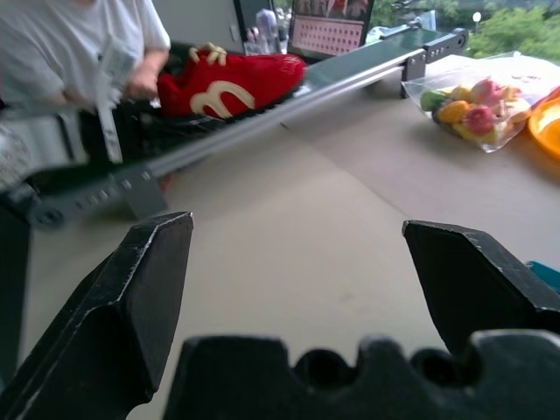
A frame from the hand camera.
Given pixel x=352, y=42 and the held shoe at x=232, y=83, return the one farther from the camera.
pixel x=352, y=42
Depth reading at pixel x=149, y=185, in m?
0.407 m
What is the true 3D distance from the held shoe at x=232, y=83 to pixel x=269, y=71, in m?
0.054 m
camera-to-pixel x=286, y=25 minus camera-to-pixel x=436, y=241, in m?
0.838 m
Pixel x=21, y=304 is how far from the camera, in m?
0.376 m
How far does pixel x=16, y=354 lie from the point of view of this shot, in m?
0.324 m
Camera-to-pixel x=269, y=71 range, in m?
0.467 m
